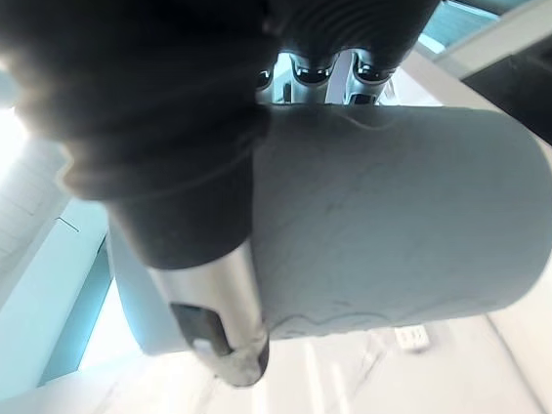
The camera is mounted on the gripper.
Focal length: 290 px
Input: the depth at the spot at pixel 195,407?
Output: The camera is 846 mm from the spot at pixel 195,407.
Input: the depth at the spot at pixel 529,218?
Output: The camera is 88 mm from the spot at pixel 529,218.
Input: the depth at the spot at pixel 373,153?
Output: The camera is 83 mm from the spot at pixel 373,153.
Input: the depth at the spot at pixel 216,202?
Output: The camera is 52 mm from the spot at pixel 216,202.
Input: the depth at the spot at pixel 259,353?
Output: The camera is 73 mm from the spot at pixel 259,353.
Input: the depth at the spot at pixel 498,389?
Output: The camera is 637 mm from the spot at pixel 498,389.
